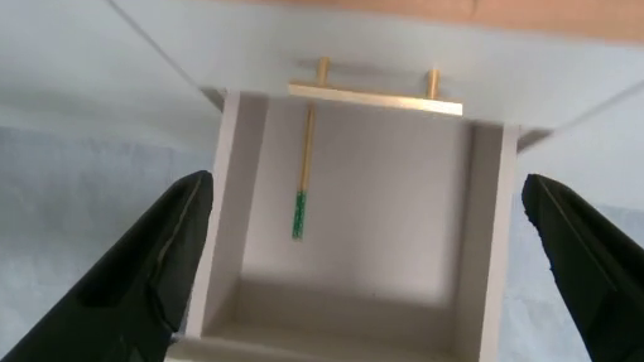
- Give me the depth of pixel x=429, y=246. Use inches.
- 23.7 in.
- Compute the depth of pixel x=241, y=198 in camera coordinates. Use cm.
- 56.8 cm.
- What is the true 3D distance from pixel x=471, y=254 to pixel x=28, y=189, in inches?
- 40.3 in.
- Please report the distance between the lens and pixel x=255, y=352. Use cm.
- 47.3 cm.
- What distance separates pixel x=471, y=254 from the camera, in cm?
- 54.1 cm.
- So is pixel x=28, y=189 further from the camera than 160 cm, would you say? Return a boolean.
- False
